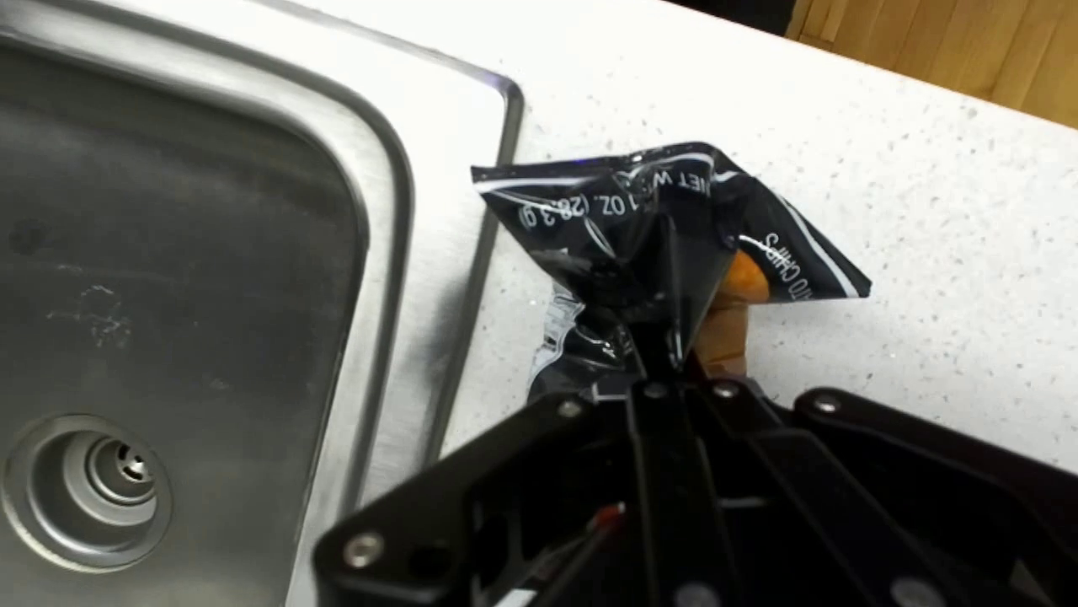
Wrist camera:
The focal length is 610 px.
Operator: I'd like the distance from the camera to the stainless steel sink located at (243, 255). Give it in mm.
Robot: 377
